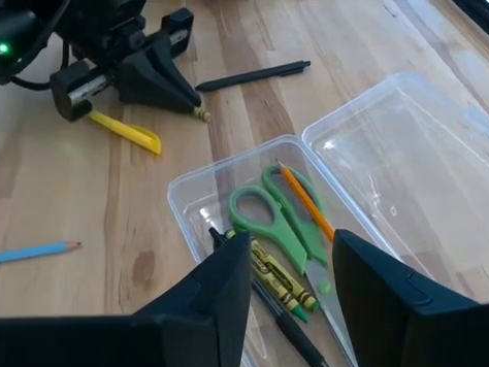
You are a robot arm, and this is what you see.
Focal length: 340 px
In photo terms, if a rope tied to the light blue pencil at x=59, y=247 is pulled leftwards, does the light blue pencil at x=59, y=247 move away from the centre or toward the centre?
(A) toward the centre
(B) away from the centre
(B)

Plotting raw top-origin pixel (x, y) centers on a standard y-up chart, which point sits nearer the chart's top, the orange pencil at x=286, y=171 or the green-handled scissors?
(A) the orange pencil
(B) the green-handled scissors
(B)

Which of left or right would make the claim 'the light blue pencil at x=59, y=247 isn't on the gripper's ___' a lie, judging by the camera view?
(A) left
(B) right
(A)

